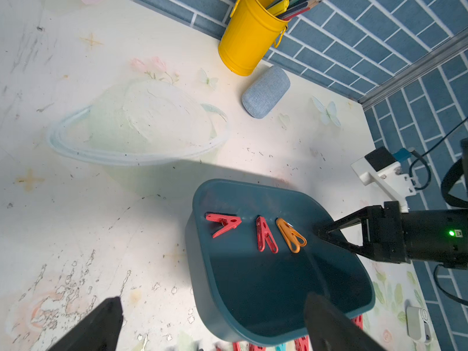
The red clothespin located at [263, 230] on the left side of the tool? no
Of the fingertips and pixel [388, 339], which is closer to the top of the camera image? the fingertips
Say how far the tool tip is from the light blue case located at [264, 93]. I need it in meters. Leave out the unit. 0.385
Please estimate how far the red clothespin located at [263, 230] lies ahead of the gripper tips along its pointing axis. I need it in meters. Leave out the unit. 0.174
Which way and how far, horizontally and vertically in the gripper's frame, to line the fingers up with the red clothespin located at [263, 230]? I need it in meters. right 0.075, down 0.101
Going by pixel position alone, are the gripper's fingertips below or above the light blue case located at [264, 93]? below
